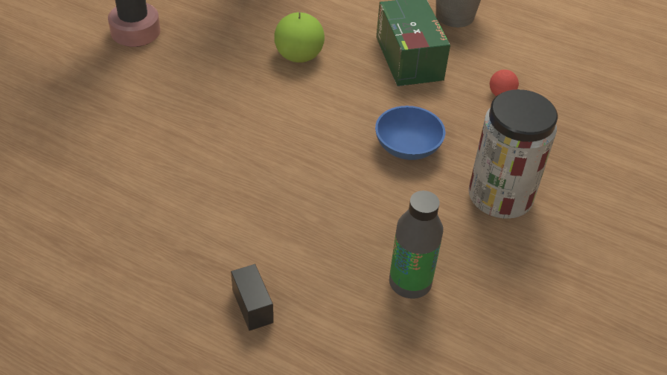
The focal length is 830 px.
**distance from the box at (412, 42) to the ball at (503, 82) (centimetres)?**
Best guess: 13.5 cm.

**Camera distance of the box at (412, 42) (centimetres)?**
Roughly 113.5 cm from the viewpoint.

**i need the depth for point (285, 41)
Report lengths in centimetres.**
Somewhere near 115.4 cm.

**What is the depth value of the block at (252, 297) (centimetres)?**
About 87.4 cm.

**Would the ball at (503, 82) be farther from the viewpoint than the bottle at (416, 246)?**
yep

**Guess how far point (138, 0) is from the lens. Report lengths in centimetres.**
The camera is 116.9 cm from point (138, 0).

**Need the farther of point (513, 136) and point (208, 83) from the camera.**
It's point (208, 83).

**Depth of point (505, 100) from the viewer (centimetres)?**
I'd estimate 93.8 cm.

